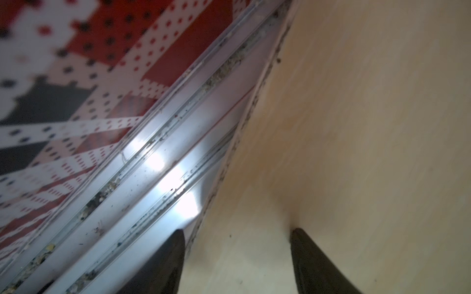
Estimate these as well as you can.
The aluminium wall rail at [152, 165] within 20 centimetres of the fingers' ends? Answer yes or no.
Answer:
yes
